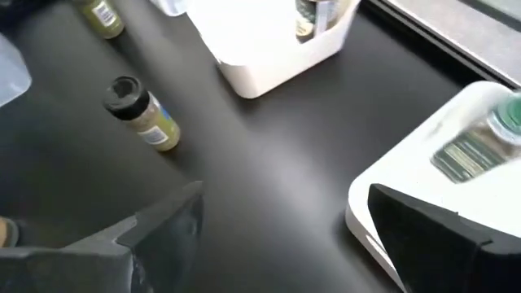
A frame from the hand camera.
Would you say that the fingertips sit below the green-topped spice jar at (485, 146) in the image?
Yes.
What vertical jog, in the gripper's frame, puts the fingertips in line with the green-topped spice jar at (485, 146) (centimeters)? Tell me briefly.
You'd move 2.5 centimeters down.
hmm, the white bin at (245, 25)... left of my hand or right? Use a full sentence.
To reach the white bin at (245, 25), the hand has to go left.
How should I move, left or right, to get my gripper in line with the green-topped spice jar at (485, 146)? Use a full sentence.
The side of the gripper that the green-topped spice jar at (485, 146) is on is the right.
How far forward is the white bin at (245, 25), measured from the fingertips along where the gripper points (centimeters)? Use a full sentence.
Along where the gripper points, the separation between its tips and the white bin at (245, 25) is 35.1 centimeters.
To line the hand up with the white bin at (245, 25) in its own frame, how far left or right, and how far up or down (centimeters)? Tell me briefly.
It's 4.3 centimeters left and 8.9 centimeters up.
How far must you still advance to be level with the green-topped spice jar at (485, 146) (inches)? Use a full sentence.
The gripper's remaining advance to be level with the green-topped spice jar at (485, 146) is 4.8 inches.
